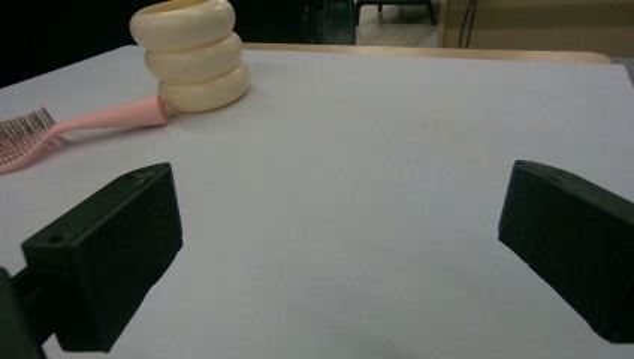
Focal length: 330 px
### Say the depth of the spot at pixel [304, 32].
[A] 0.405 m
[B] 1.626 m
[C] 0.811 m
B

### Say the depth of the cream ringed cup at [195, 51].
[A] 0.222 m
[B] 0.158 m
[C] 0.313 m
C

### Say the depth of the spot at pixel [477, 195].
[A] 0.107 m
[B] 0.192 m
B

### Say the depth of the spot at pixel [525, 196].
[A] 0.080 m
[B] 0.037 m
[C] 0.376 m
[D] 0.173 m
A

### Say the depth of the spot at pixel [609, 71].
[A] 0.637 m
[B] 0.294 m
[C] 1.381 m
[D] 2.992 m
B

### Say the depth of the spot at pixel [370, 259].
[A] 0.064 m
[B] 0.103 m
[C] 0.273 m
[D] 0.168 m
D

